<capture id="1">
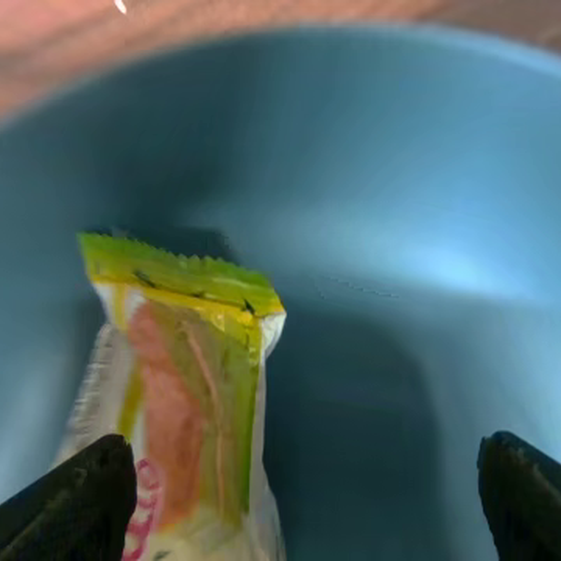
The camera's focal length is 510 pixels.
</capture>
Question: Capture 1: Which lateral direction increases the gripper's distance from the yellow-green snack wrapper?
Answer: right

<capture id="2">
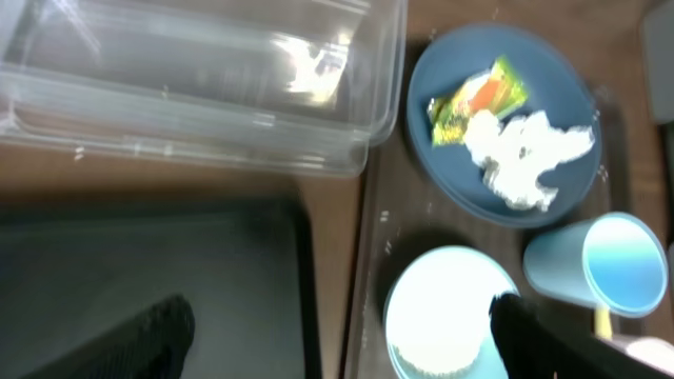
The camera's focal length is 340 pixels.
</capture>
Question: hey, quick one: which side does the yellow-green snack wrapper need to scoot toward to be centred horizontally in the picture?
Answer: left

